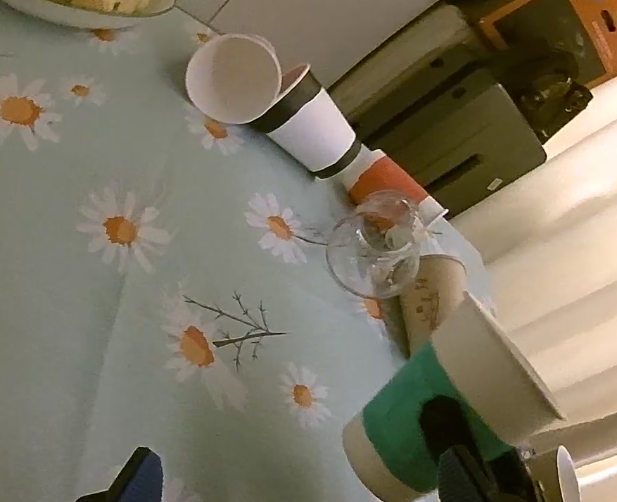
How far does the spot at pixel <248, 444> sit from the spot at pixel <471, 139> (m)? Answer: Just about 1.145 m.
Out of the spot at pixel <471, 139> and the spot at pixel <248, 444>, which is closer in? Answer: The spot at pixel <248, 444> is closer.
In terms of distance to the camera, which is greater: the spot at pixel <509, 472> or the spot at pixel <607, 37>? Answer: That's the spot at pixel <607, 37>.
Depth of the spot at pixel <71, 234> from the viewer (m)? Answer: 0.197 m, roughly.
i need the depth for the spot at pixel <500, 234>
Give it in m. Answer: The depth is 1.249 m.
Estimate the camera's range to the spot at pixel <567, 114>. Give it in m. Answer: 1.105 m, roughly.
